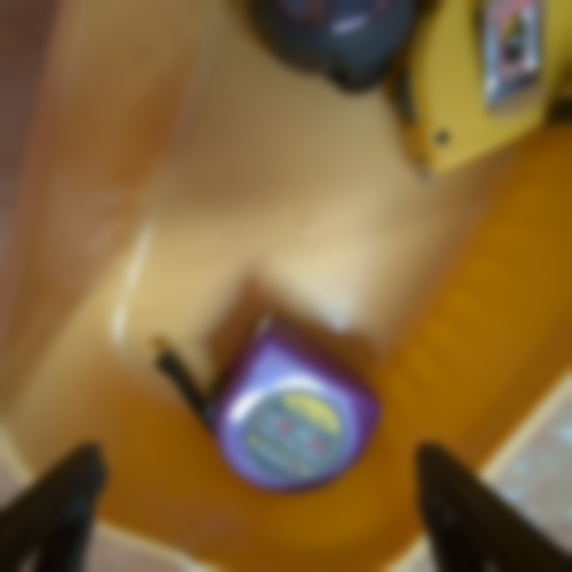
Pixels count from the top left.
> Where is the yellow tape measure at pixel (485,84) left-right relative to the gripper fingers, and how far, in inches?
Right: 3.2 inches
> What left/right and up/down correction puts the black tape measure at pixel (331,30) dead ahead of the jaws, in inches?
Right: 1.0 inches, then up: 4.2 inches
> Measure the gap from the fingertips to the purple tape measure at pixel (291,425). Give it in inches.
2.0 inches
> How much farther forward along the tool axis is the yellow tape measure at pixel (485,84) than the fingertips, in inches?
2.6 inches
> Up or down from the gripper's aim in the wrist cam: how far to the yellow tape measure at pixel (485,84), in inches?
Up: 3.7 inches
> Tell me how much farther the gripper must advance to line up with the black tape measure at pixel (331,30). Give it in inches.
2.2 inches
